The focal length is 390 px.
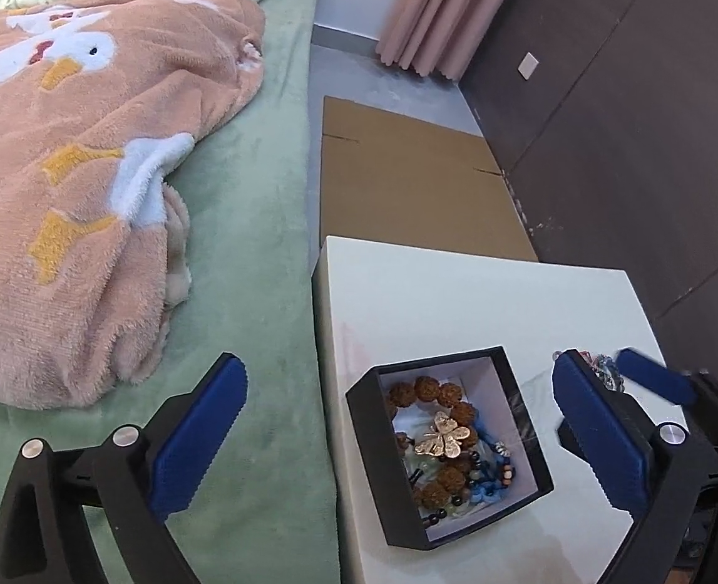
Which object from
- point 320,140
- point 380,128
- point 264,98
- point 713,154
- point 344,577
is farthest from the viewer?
point 380,128

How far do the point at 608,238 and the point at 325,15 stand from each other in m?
1.427

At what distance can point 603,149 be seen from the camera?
0.860 meters

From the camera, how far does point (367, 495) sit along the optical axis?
0.777 ft

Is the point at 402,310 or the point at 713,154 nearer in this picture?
the point at 402,310

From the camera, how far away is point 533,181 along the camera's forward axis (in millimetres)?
1152

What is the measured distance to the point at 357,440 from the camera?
258 millimetres

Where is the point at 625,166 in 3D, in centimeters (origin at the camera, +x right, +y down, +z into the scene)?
(69.5, -31.4, 79.5)

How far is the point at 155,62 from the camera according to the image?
0.985ft

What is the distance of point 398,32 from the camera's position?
130.0cm

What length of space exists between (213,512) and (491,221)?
44.70 inches

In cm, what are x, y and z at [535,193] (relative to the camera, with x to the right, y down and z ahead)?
(57.9, -31.8, 114.4)

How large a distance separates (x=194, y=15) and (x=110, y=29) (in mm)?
117

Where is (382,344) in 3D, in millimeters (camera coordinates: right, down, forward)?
(18, 42, 305)

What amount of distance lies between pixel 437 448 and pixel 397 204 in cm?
89.5

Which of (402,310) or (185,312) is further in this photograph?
(402,310)

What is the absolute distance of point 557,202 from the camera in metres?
1.049

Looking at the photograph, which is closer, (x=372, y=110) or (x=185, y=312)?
(x=185, y=312)

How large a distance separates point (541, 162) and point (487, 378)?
1.096m

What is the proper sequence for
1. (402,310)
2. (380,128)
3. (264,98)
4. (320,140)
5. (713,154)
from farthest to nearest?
(380,128)
(320,140)
(713,154)
(264,98)
(402,310)

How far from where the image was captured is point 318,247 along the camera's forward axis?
899mm

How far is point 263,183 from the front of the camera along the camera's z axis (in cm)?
36.0

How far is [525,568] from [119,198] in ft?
1.327
